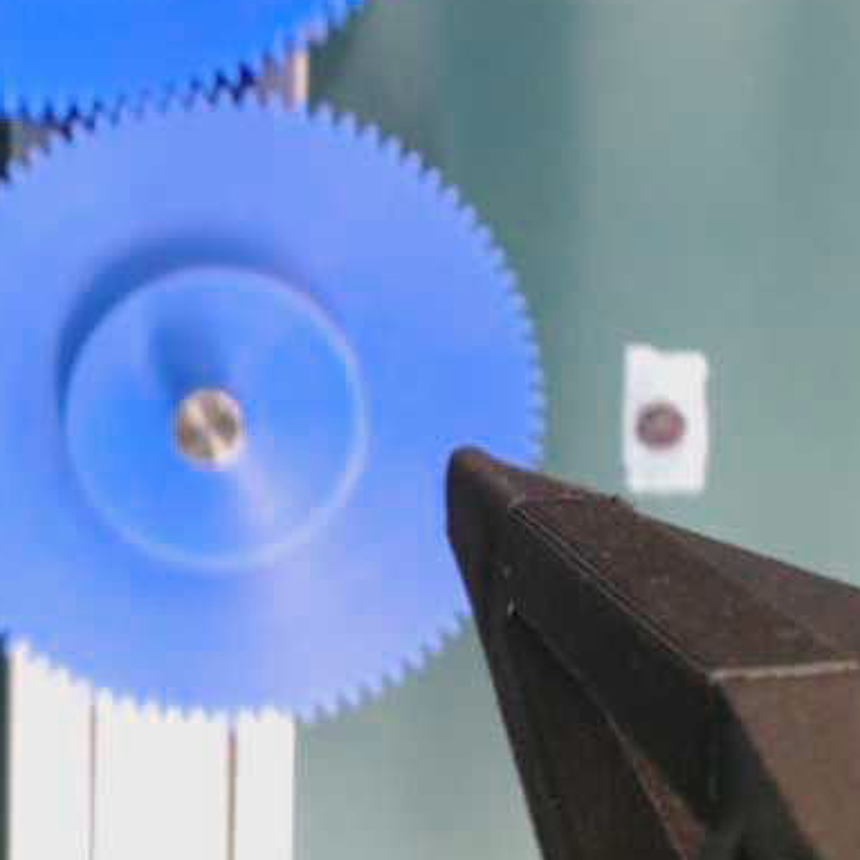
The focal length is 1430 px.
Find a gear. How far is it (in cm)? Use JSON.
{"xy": [223, 409], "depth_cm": 24.2}
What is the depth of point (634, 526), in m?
0.130
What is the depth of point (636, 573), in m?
0.117
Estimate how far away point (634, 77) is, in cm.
31.3
